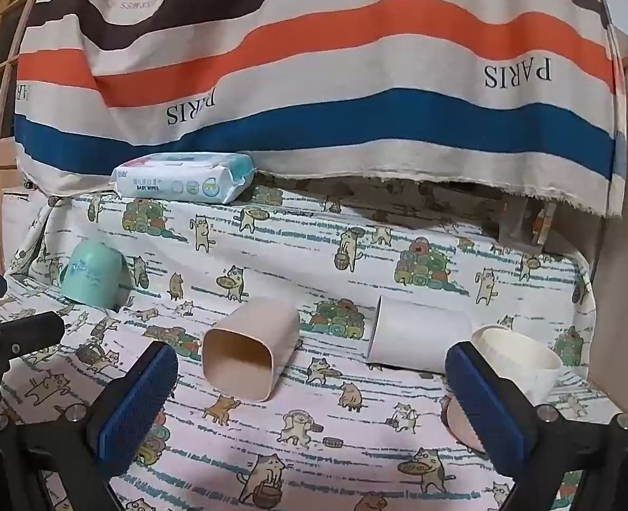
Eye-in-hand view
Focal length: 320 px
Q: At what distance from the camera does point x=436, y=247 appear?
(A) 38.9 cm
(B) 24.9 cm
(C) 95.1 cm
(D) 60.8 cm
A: A
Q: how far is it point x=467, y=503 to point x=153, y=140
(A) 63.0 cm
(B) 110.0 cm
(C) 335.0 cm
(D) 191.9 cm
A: A
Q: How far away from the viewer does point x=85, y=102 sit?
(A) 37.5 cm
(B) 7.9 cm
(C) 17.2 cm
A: A
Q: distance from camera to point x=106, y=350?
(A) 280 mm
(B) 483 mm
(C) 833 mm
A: A
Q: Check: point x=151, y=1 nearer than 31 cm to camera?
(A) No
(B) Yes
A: A
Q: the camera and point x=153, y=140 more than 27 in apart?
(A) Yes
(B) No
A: B
